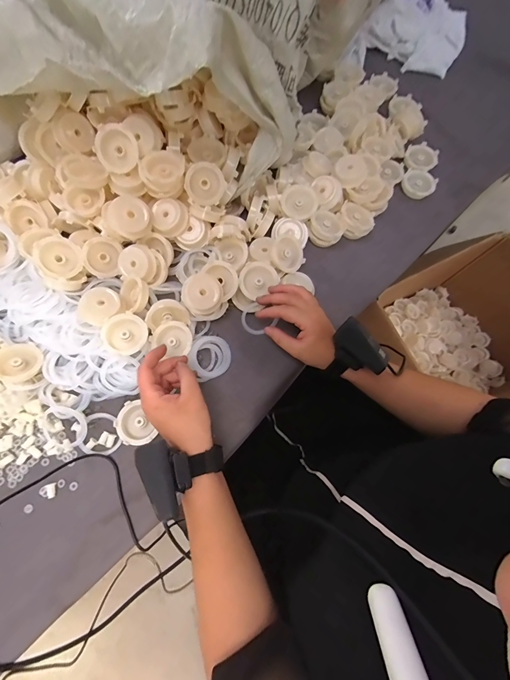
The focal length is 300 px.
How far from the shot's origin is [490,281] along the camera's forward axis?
3.155 feet

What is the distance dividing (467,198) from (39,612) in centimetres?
84.1

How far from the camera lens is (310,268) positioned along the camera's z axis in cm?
45.0

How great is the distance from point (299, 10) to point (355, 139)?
0.609ft

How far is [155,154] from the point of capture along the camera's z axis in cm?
39.3

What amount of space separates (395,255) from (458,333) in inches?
29.36

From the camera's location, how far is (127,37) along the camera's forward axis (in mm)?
301

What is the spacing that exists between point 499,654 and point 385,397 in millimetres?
245

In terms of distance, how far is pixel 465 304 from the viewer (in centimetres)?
106.8

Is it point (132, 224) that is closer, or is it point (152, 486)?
point (152, 486)

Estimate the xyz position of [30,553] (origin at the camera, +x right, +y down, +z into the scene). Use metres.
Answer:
(-0.256, 0.243, 0.341)

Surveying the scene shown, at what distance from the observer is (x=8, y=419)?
1.199ft

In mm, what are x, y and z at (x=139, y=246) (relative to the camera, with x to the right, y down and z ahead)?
(-157, -127, 405)

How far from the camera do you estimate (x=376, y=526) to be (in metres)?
0.27

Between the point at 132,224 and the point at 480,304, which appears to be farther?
the point at 480,304

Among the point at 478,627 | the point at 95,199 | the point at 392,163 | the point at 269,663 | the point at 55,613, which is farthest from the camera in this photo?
the point at 392,163

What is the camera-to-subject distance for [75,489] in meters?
0.36

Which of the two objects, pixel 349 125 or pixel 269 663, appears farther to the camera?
pixel 349 125

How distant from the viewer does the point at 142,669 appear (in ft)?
2.78

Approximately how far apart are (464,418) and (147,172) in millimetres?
492

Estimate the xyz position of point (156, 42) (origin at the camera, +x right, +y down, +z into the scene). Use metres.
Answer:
(-0.096, -0.289, 0.290)

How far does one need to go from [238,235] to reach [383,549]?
389 mm

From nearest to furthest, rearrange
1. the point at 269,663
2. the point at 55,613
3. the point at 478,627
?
1. the point at 478,627
2. the point at 269,663
3. the point at 55,613
